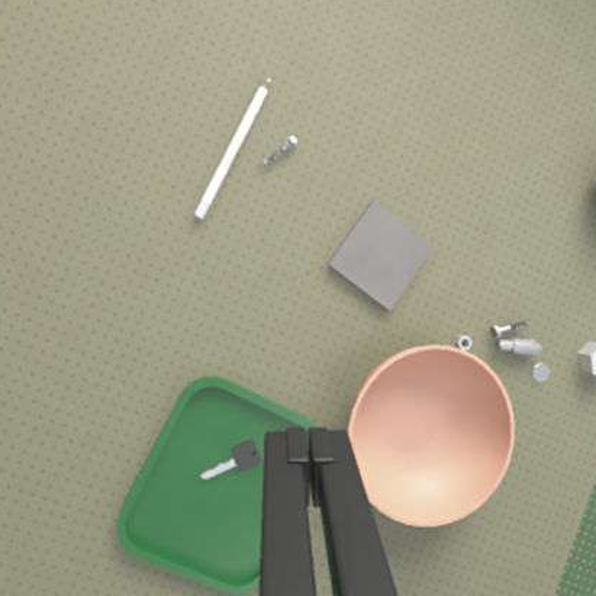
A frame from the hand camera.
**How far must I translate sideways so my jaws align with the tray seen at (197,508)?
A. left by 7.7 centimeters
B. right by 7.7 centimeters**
A

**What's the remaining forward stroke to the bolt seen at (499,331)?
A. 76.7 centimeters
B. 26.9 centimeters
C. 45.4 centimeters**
B

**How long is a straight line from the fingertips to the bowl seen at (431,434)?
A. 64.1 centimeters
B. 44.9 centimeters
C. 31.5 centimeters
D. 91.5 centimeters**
C

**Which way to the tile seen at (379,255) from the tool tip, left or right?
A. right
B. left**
A

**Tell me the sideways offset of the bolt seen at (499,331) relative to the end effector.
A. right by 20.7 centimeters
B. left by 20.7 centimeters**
A

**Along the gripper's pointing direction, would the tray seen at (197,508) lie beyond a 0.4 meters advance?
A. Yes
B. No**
B

